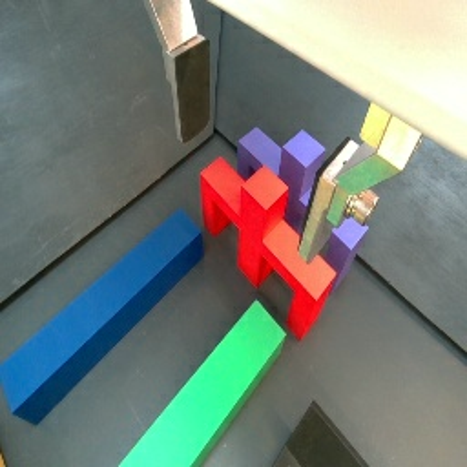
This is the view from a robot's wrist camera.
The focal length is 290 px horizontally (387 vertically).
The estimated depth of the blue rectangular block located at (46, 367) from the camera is 0.240m.
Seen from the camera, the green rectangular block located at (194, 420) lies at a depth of 0.223m.
